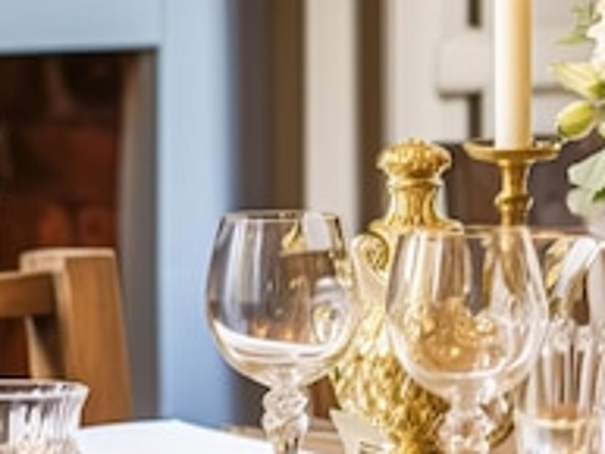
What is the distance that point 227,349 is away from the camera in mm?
2075

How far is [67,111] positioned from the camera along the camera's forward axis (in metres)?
4.41

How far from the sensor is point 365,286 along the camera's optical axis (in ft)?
7.14

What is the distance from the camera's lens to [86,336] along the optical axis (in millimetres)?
2601

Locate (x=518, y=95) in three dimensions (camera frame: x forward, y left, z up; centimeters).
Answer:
(215, -15, 9)

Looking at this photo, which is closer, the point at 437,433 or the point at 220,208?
the point at 437,433

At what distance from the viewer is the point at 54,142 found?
4.41m

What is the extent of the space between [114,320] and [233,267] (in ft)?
1.86

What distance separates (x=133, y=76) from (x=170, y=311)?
0.33m

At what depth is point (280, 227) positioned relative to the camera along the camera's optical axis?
2057 millimetres

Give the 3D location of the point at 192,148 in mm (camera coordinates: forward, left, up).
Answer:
(4391, 151, 108)

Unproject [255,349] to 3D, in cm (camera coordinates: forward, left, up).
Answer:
(205, 3, -8)

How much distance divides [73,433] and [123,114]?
242 cm

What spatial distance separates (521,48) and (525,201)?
10cm

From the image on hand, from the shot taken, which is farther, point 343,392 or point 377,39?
point 377,39

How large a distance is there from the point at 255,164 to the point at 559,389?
2390mm

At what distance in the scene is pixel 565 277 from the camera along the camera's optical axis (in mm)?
2056

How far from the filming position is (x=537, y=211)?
333cm

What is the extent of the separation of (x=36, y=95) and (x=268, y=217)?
7.74 ft

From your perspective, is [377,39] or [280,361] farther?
[377,39]

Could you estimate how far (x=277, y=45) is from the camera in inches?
175
